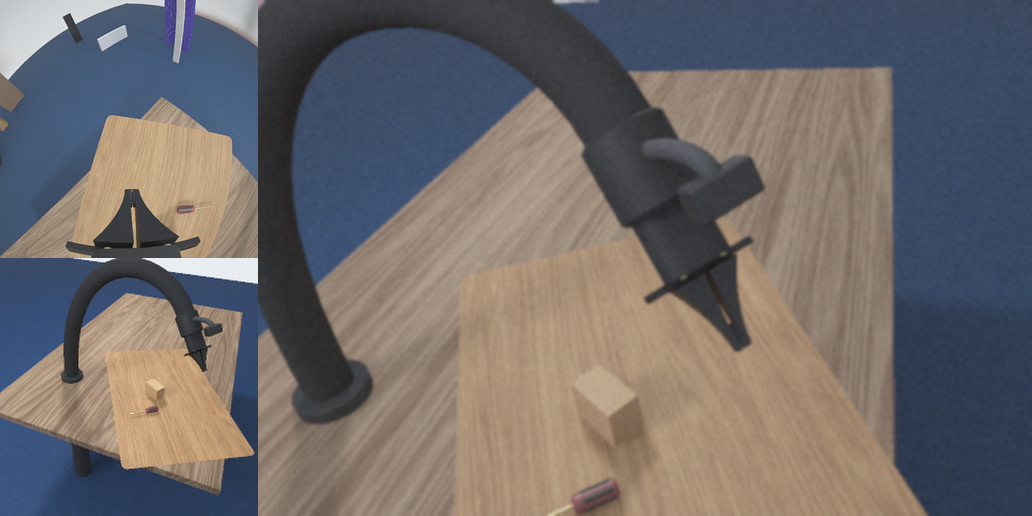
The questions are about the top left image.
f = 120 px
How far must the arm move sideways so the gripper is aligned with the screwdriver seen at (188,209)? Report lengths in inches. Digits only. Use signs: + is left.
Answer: -6.2
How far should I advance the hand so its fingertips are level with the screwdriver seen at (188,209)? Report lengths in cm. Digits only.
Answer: 7.7
